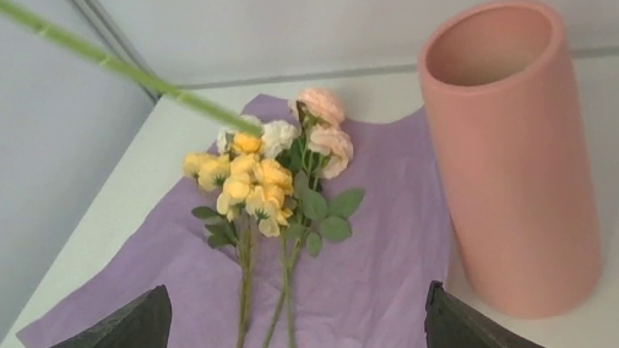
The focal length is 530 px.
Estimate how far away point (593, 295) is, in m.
0.479
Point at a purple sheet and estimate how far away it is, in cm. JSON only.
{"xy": [360, 286], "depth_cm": 57.9}
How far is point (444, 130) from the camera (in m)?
0.344
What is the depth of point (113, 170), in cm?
95.5
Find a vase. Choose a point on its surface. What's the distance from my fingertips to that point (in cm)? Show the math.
Where the fingertips would meet: pixel (296, 298), depth ≈ 14.9 cm
Vase: pixel (494, 63), depth ≈ 36.0 cm
Forward = object depth − fingertip depth = 36.0 − 14.9 = 21.1 cm
Right of the fingertips ≈ 13.3 cm
Down from the fingertips ≈ -13.7 cm
Straight-line distance = √(forward² + right² + down²) = √(21.1² + 13.3² + (-13.7)²) = 28.5 cm
